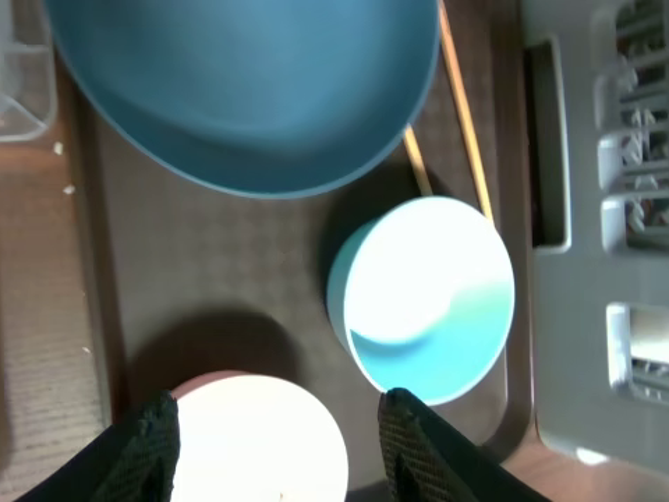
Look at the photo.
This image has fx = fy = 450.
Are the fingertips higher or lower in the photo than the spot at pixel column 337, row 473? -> Higher
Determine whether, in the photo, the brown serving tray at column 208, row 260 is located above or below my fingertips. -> Above
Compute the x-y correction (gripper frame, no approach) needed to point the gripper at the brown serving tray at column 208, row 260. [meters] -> Left: 0.038 meters and down: 0.047 meters
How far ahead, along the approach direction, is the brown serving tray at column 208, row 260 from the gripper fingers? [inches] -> 6.3 inches
